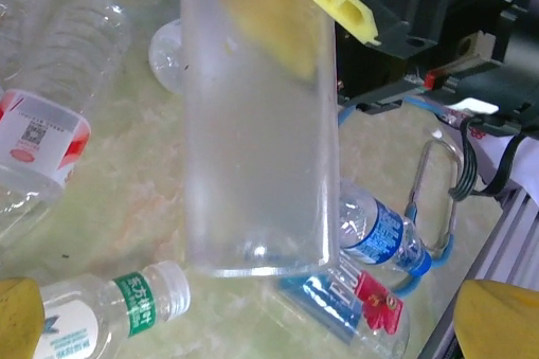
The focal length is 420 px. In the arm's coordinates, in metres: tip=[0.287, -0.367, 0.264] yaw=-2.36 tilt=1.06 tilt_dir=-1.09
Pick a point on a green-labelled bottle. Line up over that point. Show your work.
Green-labelled bottle: at (105, 308)
Going straight down, the gripper lands at: (98, 321)
Offset right in the image ~ 0.004 m
Offset up in the image ~ 0.008 m
Image right, in the arm's axes = (cos(yaw), sin(yaw)) = (cos(-2.36), sin(-2.36)) = (-0.710, -0.704)
Image up, in the arm's axes = (-sin(yaw), cos(yaw)) = (0.704, -0.710)
Move = offset right * image right + offset up * image up = 0.004 * (-0.710, -0.704) + 0.008 * (0.704, -0.710) = (0.003, -0.008) m
Target = tip + move = (0.287, -0.367) + (0.003, -0.008) = (0.290, -0.375) m
Length of the move = sqrt(0.003**2 + (-0.008)**2) = 0.009 m
Already lined up (within 0.02 m)? 0.009 < 0.02, so yes
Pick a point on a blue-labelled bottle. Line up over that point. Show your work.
Blue-labelled bottle: at (385, 234)
Going straight down, the gripper lands at: (98, 321)
Offset right in the image ~ 0.237 m
Offset up in the image ~ 0.083 m
Image right, in the arm's axes = (cos(yaw), sin(yaw)) = (cos(-2.36), sin(-2.36)) = (-0.710, -0.704)
Image up, in the arm's axes = (-sin(yaw), cos(yaw)) = (0.704, -0.710)
Move = offset right * image right + offset up * image up = 0.237 * (-0.710, -0.704) + 0.083 * (0.704, -0.710) = (-0.110, -0.226) m
Target = tip + move = (0.287, -0.367) + (-0.110, -0.226) = (0.177, -0.593) m
Length of the move = sqrt((-0.110)**2 + (-0.226)**2) = 0.251 m
Already lined up (within 0.02 m)? 0.251 >= 0.02, so no
